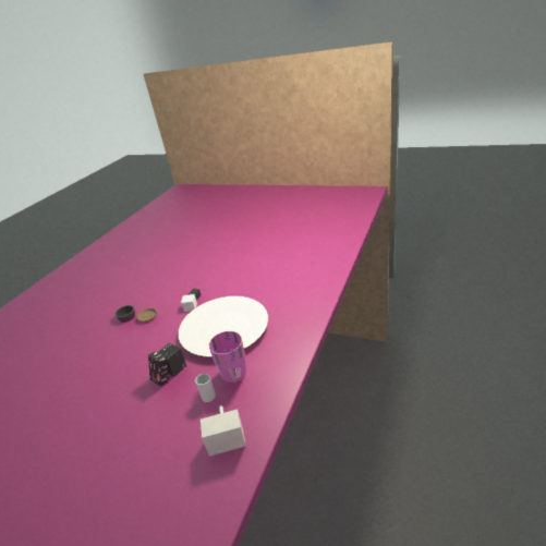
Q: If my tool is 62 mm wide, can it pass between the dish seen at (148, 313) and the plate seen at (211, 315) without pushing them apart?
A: yes
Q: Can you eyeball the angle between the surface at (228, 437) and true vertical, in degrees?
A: 0
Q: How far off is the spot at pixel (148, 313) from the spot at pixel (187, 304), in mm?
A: 135
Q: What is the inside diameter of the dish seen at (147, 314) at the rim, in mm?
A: 58
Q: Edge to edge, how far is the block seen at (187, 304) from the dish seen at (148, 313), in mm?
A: 82
